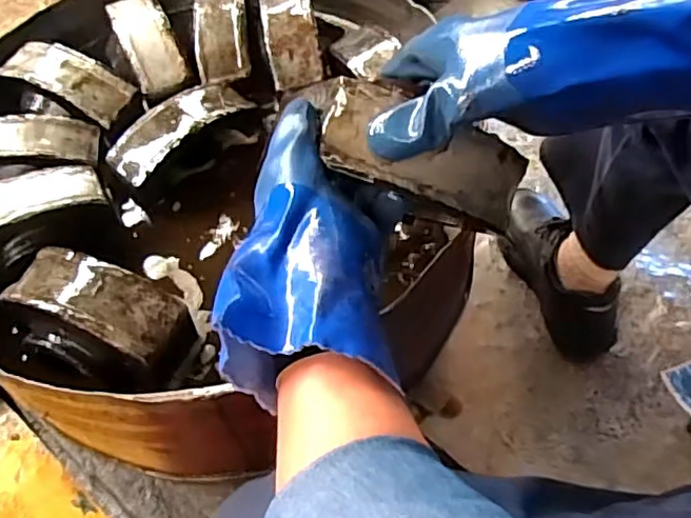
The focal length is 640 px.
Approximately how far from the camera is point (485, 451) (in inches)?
32.20

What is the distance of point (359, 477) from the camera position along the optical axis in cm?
27.1

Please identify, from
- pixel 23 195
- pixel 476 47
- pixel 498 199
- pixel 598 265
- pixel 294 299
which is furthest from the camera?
pixel 598 265

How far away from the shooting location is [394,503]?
0.840 feet

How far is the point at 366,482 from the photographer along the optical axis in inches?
10.52

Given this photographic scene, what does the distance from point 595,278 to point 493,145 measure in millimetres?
444

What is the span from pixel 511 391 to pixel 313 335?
616 mm

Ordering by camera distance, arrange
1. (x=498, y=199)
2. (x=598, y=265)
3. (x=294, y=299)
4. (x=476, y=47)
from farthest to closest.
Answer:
(x=598, y=265)
(x=498, y=199)
(x=476, y=47)
(x=294, y=299)

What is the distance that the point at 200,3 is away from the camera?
0.751 m

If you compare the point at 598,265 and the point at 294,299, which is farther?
the point at 598,265

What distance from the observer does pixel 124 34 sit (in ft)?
2.375

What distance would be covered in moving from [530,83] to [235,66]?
16.72 inches

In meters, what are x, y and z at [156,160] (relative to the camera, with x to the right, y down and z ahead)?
(-0.188, -0.098, 0.630)

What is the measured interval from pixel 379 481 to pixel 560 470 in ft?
2.042

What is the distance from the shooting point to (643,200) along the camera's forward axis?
69.3 centimetres

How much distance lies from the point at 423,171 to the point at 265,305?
0.153 metres

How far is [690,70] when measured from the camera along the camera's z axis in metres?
0.332

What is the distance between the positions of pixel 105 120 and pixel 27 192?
125mm

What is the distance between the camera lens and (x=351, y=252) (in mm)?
372

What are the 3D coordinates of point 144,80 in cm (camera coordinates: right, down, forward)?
(-22.5, -20.0, 71.2)

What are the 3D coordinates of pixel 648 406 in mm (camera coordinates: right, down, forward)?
(394, 193, 849)

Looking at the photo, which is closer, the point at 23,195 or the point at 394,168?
the point at 394,168

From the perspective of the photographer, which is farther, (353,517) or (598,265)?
(598,265)
